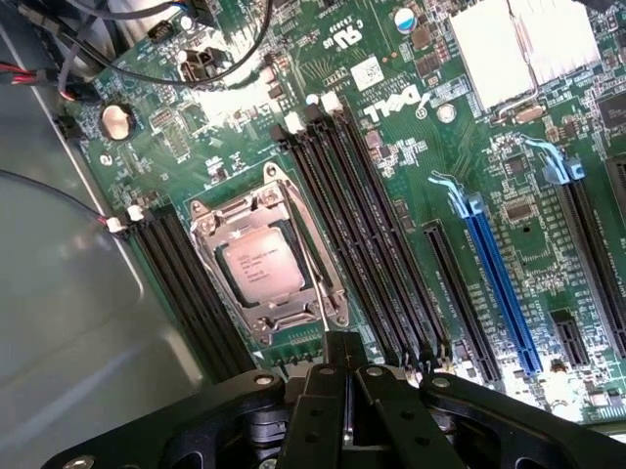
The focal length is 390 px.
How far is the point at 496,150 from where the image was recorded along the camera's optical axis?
6.98 inches

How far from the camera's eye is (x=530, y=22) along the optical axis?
0.15 meters

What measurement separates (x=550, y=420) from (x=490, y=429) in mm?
13

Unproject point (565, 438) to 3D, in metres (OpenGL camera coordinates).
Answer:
(0.051, -0.040, -0.077)

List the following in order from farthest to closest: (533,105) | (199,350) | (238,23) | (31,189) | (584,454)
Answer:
1. (199,350)
2. (31,189)
3. (238,23)
4. (533,105)
5. (584,454)

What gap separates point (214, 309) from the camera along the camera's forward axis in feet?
0.82

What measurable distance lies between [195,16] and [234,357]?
0.20 meters

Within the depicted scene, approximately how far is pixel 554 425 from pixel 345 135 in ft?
0.48

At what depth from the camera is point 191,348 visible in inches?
10.93

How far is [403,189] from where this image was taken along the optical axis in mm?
195

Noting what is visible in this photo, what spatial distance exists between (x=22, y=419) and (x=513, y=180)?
25.6cm

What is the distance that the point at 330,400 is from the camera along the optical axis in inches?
3.63

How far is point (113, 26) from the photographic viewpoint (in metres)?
0.23

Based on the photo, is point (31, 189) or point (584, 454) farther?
point (31, 189)

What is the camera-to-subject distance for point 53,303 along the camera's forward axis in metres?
0.21

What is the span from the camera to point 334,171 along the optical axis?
0.663 feet

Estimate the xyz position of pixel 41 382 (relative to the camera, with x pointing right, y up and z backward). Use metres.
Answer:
(-0.136, -0.072, -0.191)

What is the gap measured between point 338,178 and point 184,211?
10.3 centimetres

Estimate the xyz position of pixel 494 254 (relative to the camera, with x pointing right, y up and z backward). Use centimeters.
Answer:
(8.6, -0.7, -18.1)

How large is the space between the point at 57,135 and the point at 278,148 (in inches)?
5.92

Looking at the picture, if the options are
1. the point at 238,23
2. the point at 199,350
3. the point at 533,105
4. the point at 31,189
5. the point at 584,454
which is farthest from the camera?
the point at 199,350

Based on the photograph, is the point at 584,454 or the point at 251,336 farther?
the point at 251,336

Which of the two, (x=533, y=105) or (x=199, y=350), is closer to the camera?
(x=533, y=105)
